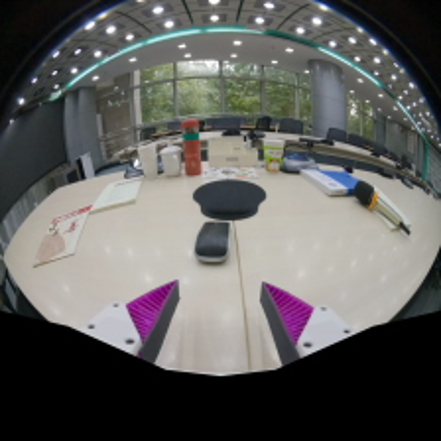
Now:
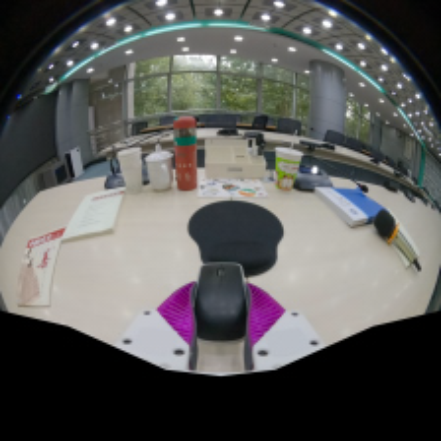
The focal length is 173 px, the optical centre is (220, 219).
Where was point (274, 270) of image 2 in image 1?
[255, 218]
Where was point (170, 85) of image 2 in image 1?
[175, 91]
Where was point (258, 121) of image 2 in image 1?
[262, 122]
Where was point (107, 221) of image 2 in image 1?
[130, 196]
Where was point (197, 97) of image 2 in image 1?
[203, 102]
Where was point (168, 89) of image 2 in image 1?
[174, 95]
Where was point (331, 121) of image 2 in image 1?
[333, 118]
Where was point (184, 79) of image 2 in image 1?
[188, 85]
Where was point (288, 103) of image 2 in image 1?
[293, 104]
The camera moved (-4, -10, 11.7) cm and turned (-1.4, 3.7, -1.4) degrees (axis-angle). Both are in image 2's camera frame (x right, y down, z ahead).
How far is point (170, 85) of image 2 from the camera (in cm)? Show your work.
In image 1: (175, 91)
Lens distortion: too large to triangulate
Depth by eye ≈ 359.7 cm
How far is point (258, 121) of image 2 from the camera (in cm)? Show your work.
In image 1: (262, 122)
Lens distortion: too large to triangulate
Depth by eye ≈ 255.3 cm
